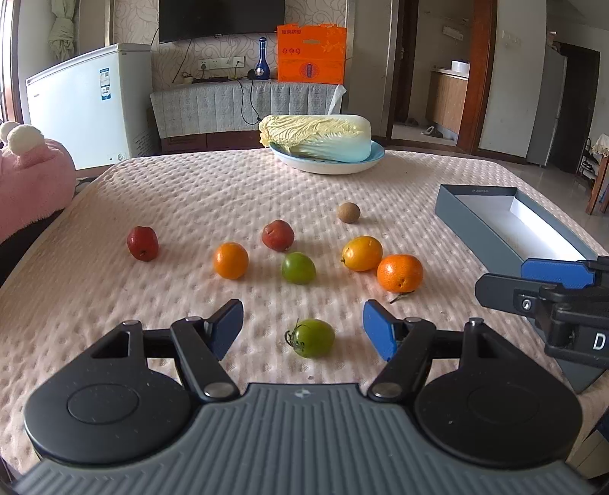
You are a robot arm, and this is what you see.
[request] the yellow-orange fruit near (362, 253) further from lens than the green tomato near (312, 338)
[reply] Yes
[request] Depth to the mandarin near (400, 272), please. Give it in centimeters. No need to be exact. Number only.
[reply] 22
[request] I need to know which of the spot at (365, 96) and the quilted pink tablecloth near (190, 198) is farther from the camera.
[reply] spot at (365, 96)
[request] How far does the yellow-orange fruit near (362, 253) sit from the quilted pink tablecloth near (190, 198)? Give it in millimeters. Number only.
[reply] 248
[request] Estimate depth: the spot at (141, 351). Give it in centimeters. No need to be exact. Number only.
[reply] 7
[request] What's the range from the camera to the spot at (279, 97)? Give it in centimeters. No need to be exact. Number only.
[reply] 157
